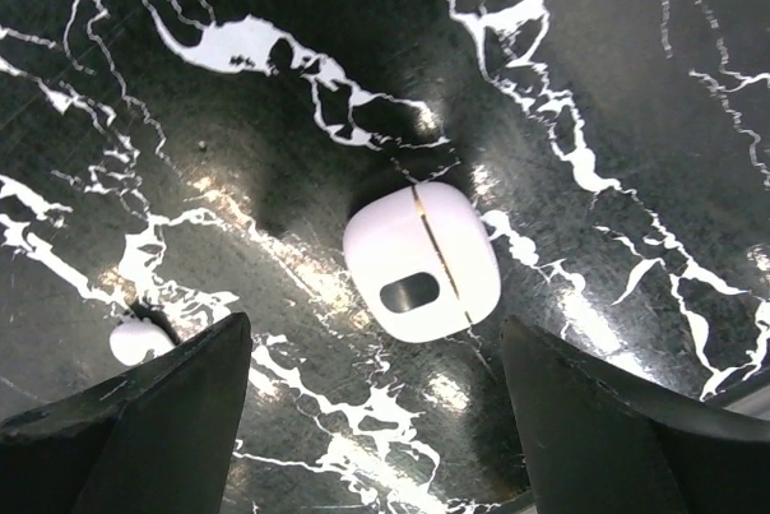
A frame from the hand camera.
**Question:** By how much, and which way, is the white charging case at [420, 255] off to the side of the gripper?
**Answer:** Right 1.4 centimeters

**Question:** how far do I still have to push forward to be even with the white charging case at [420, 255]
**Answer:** Approximately 1.8 centimeters

